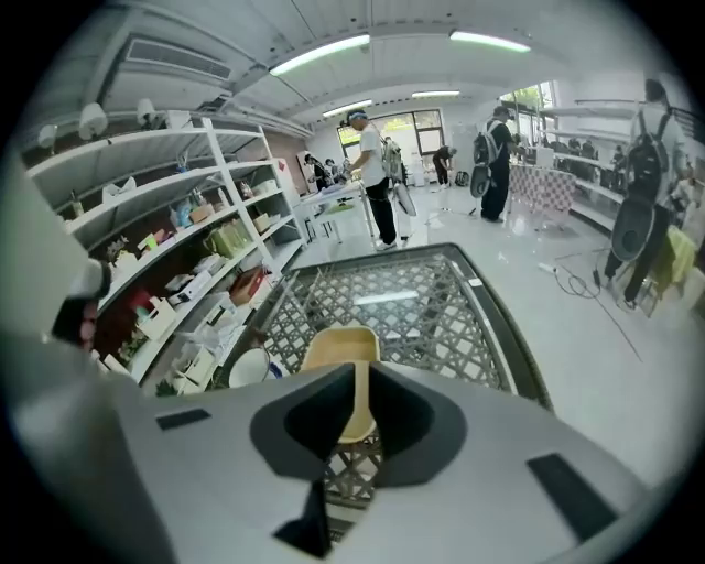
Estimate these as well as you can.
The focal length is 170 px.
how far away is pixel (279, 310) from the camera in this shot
Approximately 446 millimeters.
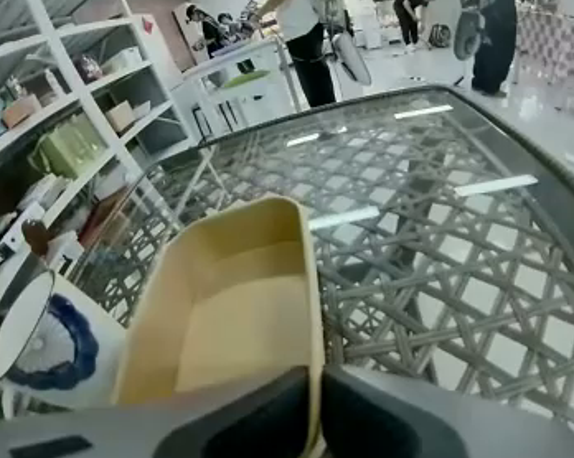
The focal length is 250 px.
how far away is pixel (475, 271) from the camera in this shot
Approximately 142 millimeters.
